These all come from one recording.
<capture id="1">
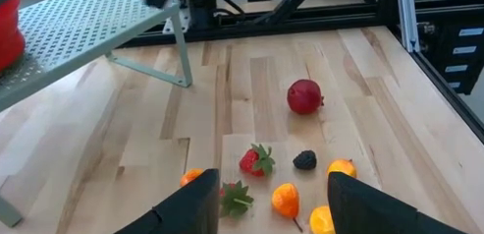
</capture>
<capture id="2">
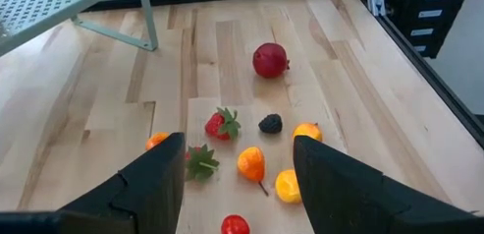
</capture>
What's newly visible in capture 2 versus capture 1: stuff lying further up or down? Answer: down
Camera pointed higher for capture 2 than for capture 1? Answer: no
